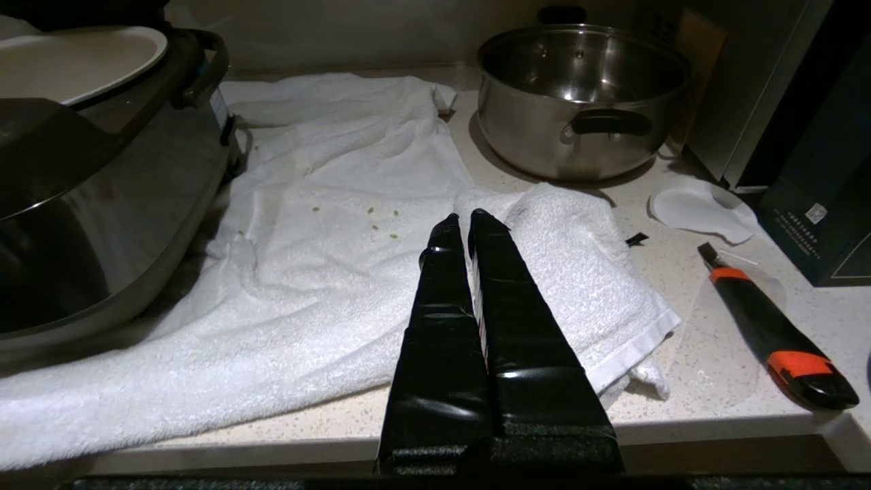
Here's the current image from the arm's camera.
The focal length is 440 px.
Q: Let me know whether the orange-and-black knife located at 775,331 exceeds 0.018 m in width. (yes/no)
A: yes
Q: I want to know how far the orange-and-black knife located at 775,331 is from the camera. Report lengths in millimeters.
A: 359
